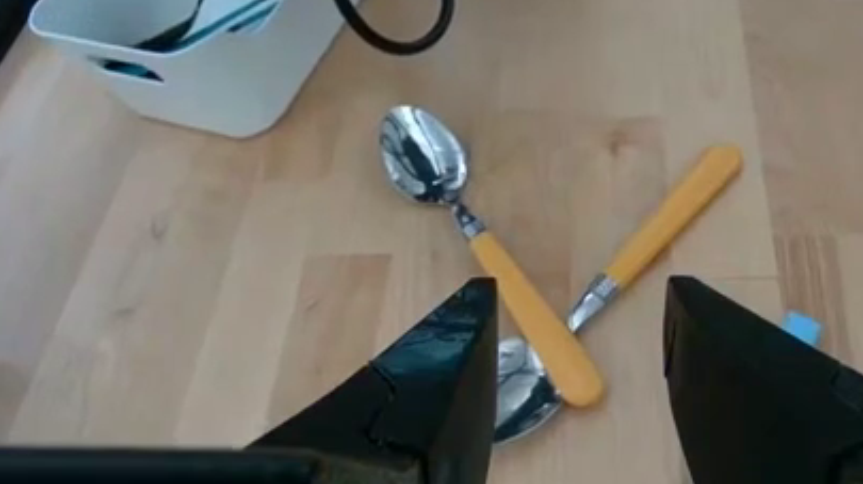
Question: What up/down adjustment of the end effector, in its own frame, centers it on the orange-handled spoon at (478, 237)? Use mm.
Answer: Move 79 mm down.

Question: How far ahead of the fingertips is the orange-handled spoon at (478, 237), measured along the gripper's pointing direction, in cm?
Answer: I'd say 21.3 cm.

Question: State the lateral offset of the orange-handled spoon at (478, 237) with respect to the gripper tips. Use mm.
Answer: It comes to 27 mm left.

